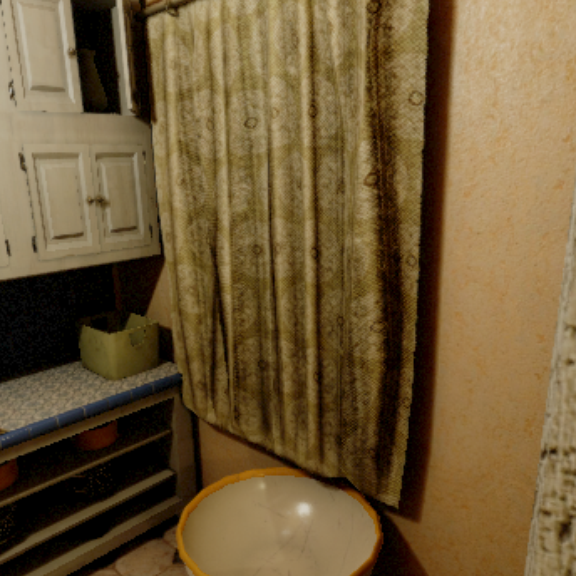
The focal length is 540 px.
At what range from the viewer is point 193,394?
96.2 inches

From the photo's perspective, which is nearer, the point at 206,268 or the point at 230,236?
the point at 230,236

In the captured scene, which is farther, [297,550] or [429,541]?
[297,550]

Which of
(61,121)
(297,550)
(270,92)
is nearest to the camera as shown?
(270,92)

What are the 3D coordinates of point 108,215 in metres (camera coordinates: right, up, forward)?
(-0.79, 0.31, 2.30)

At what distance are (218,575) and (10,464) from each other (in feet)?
3.27

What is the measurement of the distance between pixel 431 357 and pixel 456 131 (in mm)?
668

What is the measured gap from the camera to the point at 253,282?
205 centimetres

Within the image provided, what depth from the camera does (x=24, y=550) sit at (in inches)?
80.8

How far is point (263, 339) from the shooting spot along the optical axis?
2.09 m

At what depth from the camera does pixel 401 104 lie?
1.50m

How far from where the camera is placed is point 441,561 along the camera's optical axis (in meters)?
1.80

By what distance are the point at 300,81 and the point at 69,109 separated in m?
0.98

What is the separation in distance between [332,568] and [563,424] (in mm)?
1427

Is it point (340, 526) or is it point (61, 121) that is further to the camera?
point (61, 121)

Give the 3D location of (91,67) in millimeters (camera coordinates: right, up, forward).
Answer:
(-849, 932, 2308)

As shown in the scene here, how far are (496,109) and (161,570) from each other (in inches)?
87.9

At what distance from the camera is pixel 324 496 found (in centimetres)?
205

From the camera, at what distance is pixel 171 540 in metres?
2.51

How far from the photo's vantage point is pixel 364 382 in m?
1.72

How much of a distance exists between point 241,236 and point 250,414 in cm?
72

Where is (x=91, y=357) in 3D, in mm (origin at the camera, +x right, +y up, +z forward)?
(-955, -341, 2507)

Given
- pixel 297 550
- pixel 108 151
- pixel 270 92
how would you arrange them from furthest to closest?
pixel 108 151 > pixel 297 550 > pixel 270 92
